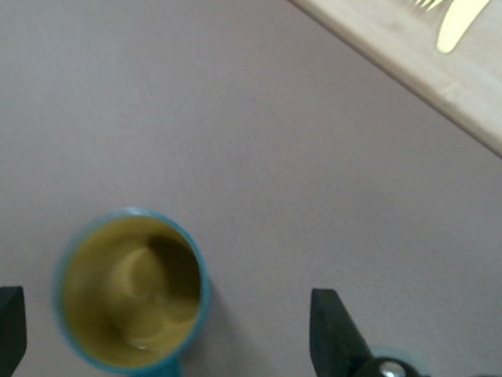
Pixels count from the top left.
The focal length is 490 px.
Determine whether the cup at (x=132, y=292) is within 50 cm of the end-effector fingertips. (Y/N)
Y.
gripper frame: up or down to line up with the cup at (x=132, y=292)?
Down.
